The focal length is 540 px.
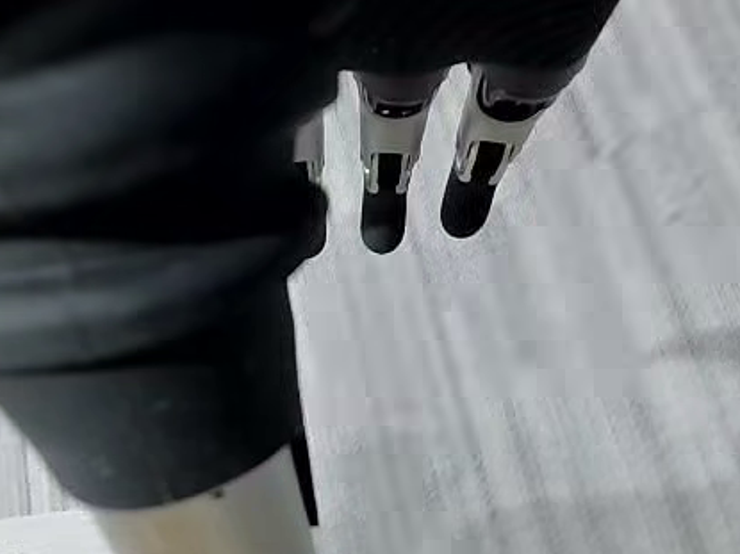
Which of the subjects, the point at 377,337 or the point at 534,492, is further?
the point at 377,337

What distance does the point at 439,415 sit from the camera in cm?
62.9

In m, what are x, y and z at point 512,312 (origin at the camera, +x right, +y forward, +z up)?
(0.158, 0.606, -0.041)

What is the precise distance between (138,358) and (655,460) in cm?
55.6

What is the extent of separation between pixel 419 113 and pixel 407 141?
12 millimetres

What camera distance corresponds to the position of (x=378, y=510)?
64.9cm

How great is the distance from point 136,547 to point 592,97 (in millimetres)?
639

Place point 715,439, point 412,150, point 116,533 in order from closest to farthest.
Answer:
point 116,533, point 412,150, point 715,439

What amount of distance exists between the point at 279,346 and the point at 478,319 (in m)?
0.574

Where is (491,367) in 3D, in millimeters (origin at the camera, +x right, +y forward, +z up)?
(136, 606, -103)

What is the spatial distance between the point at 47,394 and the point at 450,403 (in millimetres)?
595

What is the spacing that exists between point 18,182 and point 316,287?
732mm

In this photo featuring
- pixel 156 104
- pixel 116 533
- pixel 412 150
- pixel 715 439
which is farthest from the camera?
pixel 715 439

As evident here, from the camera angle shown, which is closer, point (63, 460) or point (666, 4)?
point (63, 460)

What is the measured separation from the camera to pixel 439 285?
0.665m

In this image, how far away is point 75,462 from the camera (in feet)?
0.216

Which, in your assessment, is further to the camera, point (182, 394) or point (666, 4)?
point (666, 4)

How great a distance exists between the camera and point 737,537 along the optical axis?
457 mm

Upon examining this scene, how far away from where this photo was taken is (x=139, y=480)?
6.7cm

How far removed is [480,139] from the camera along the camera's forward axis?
14.3 centimetres

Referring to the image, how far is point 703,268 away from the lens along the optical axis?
1.685 ft

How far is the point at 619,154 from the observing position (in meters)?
0.577

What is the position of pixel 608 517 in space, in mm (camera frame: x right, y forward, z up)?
(232, 511, -234)
